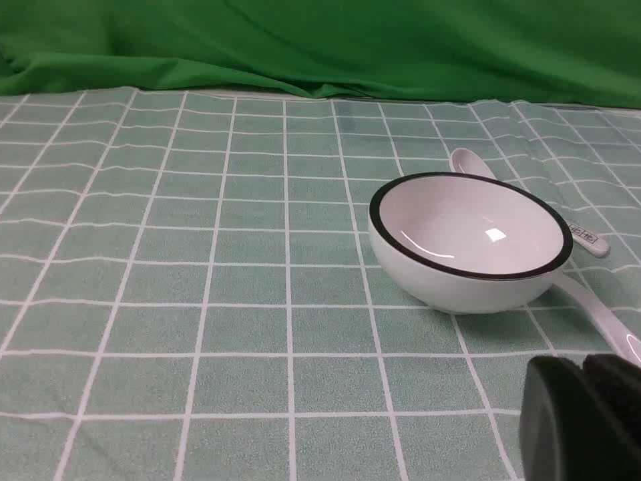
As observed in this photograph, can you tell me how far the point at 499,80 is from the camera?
63.1 cm

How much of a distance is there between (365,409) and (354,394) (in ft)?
0.034

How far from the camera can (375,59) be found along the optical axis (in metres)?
0.615

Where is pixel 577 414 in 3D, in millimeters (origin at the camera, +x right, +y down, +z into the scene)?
(40, 27, 93)

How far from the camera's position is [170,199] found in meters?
0.433

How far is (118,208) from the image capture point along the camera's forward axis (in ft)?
1.371

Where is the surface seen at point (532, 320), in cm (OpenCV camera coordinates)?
(12.3, 4.7, 34.8)

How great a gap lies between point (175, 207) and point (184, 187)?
2.9cm

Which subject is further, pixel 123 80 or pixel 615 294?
pixel 123 80

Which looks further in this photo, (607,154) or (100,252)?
(607,154)

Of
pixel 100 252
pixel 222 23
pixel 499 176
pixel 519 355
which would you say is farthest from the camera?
pixel 222 23

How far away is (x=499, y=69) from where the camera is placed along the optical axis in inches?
24.53

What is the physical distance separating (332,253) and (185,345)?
0.119 meters

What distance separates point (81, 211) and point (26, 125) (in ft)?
0.509

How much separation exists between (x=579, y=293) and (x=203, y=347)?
0.217 meters

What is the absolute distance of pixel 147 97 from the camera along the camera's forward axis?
58.8 cm

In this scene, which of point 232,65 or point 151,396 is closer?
point 151,396

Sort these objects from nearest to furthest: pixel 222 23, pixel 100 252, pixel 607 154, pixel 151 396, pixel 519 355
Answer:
pixel 151 396 → pixel 519 355 → pixel 100 252 → pixel 607 154 → pixel 222 23

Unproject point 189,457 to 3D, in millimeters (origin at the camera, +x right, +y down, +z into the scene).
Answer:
(-55, 92, 258)

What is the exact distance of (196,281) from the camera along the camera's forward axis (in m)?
0.358

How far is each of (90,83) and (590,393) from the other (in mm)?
582

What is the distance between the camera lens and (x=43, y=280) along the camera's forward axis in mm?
349

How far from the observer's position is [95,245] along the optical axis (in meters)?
0.381
